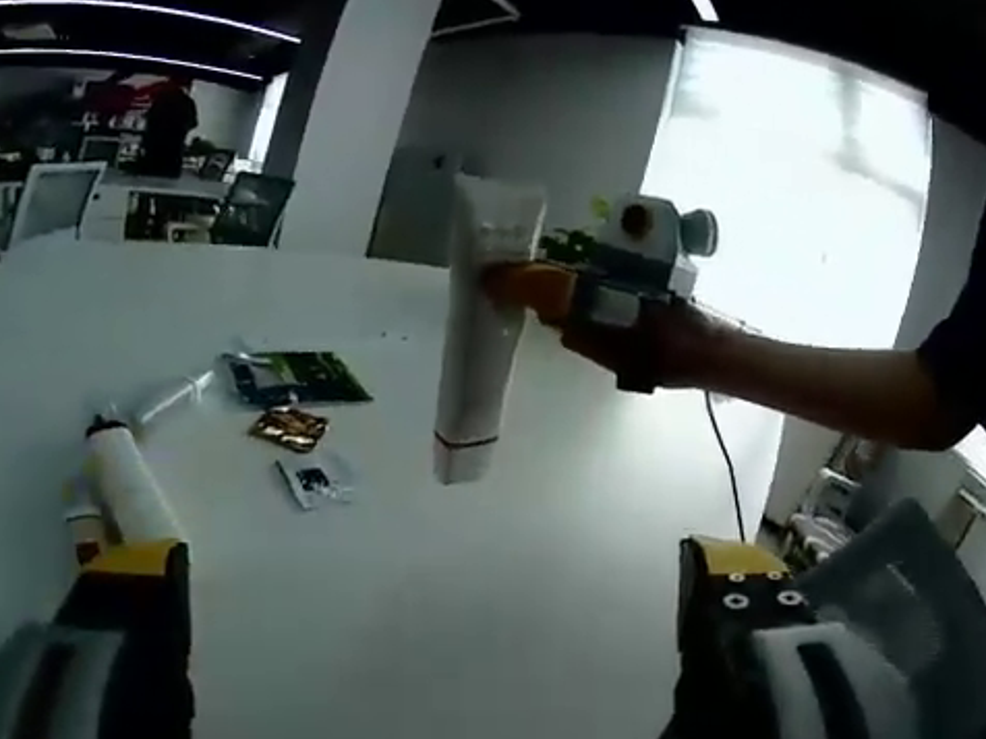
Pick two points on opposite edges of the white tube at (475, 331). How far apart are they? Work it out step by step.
Real span ≈ 4.1 cm
Opposite edges: (445, 329), (517, 335)
Apparent span = √((517 − 445)² + (335 − 329)²) = 72 px
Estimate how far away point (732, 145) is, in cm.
193.1
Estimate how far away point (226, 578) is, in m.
0.219
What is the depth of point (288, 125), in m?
2.694
